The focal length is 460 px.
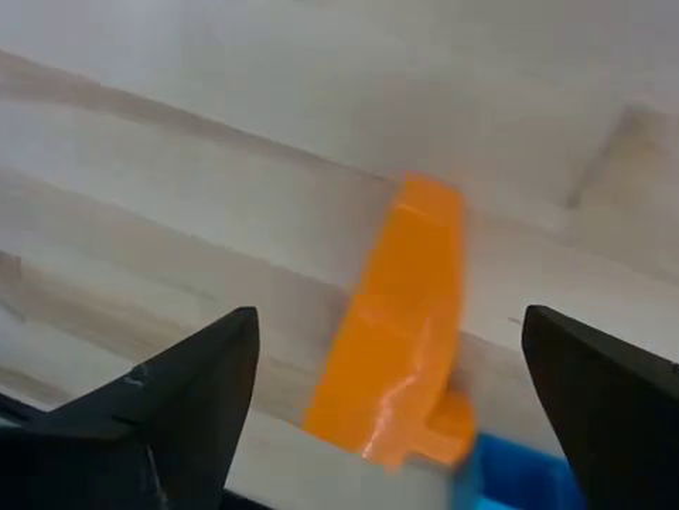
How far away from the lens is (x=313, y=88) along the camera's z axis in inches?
5.99

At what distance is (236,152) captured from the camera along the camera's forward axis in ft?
0.56

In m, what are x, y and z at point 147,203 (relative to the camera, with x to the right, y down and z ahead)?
(-0.078, -0.021, 0.190)

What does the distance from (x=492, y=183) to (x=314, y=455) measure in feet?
0.51

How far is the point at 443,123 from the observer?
0.476ft

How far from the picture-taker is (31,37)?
17.3 cm

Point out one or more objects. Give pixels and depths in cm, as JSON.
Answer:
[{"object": "orange block", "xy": [395, 340], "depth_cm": 14.6}]

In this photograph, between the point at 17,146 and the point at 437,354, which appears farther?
the point at 17,146

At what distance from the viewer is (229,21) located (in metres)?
0.15

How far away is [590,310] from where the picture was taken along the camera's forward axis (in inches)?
6.17

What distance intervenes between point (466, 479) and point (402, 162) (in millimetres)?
125

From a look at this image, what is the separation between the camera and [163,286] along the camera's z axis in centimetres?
20.6

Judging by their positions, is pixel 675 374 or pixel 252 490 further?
pixel 252 490

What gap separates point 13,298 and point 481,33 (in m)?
0.25

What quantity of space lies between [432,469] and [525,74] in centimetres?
16.8

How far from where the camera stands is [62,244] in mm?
212

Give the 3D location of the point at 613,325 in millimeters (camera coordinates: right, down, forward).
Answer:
(96, 24, 157)

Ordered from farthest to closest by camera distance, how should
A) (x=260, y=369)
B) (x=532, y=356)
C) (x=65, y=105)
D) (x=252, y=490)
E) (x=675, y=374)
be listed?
(x=252, y=490) > (x=260, y=369) > (x=65, y=105) > (x=532, y=356) > (x=675, y=374)
